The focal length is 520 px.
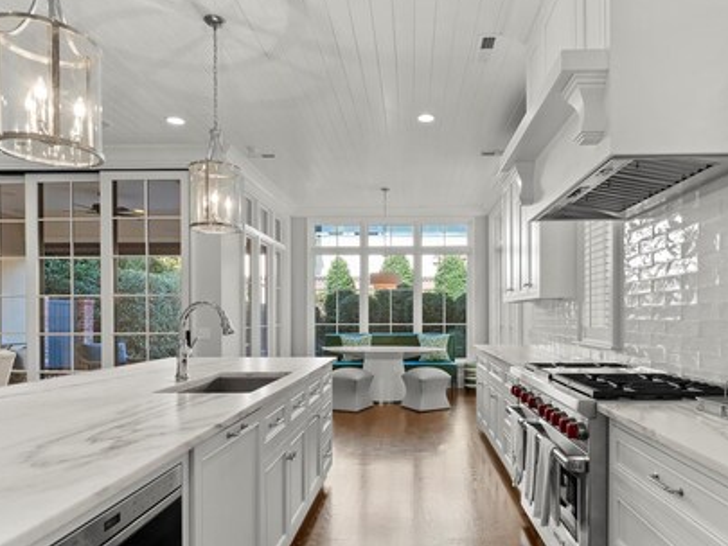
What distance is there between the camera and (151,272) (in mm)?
5826

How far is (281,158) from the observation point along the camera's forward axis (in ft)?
20.2

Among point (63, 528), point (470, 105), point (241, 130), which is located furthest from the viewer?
point (241, 130)

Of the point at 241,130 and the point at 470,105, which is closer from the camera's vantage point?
the point at 470,105

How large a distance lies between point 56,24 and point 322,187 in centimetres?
569

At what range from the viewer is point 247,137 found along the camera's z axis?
5.41m

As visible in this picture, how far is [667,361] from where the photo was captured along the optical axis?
237cm

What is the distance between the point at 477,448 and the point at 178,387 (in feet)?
9.83

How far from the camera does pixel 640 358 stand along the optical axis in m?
2.67

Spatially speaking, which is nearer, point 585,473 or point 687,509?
point 687,509

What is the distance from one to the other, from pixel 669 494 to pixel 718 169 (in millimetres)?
1319

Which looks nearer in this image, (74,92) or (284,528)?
(74,92)

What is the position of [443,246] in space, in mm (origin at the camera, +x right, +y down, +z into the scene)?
(1367, -414, 8779)

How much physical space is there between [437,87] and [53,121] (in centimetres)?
279

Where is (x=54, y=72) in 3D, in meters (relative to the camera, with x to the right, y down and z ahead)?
(-0.95, -0.61, 1.81)

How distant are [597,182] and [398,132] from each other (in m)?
3.05

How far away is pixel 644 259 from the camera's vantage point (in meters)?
2.68

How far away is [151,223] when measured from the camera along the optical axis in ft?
19.2

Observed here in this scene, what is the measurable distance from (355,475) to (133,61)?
332 cm

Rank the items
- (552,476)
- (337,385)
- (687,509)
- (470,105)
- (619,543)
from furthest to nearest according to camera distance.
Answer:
(337,385)
(470,105)
(552,476)
(619,543)
(687,509)

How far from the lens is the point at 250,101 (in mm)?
4483

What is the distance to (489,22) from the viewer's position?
3056mm

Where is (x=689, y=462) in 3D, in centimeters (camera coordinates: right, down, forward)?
(86, 50, 126)
